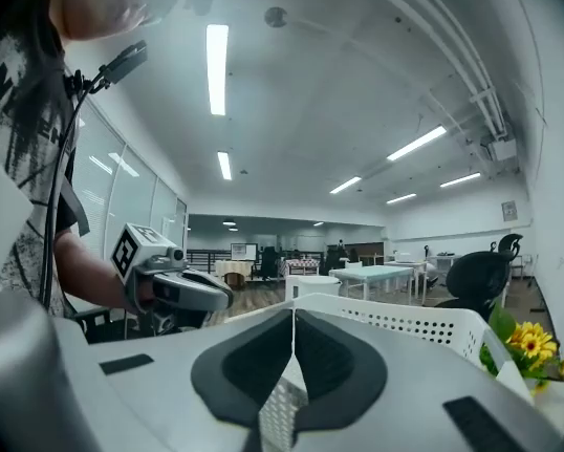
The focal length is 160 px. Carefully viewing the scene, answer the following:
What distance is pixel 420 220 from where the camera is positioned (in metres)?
4.707

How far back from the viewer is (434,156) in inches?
119.78

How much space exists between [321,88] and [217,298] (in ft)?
10.652

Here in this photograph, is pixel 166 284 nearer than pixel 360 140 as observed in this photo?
Yes

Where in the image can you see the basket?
(417, 323)

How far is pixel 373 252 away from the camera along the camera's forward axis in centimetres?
561.9

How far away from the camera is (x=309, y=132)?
10.915 feet

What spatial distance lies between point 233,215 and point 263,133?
2.660m

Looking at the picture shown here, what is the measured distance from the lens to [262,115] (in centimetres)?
291.5

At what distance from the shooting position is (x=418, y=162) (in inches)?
136.38

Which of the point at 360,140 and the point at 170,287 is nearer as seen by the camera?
the point at 170,287

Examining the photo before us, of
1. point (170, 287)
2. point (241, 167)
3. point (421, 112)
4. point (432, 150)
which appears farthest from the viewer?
point (241, 167)

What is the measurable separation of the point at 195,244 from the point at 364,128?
6290mm

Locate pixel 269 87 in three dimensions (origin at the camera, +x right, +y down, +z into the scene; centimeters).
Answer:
(-24.1, -237.1, 224.6)

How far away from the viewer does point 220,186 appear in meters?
4.979

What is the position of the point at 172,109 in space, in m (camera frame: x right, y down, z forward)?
(-2.227, -2.340, 2.473)

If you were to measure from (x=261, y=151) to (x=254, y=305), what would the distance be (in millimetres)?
3795

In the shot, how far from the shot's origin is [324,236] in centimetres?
599.9
